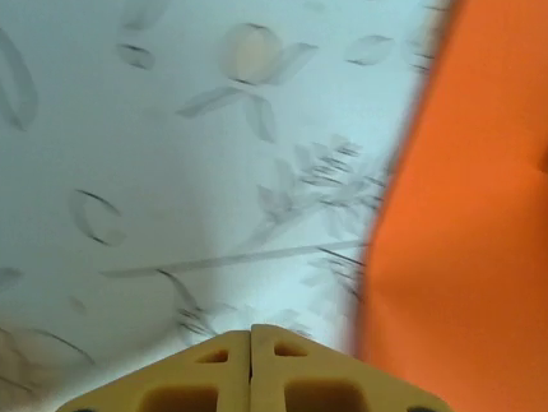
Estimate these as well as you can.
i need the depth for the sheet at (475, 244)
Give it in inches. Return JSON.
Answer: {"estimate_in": 6.0}
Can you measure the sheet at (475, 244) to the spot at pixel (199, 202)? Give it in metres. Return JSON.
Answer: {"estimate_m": 0.098}
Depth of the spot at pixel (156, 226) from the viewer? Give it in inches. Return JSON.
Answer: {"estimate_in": 3.2}
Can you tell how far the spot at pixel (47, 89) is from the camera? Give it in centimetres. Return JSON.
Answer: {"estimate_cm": 6.1}
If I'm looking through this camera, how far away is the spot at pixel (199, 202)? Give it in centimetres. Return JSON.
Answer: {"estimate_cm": 8.5}
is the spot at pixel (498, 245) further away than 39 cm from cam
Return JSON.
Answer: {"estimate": false}
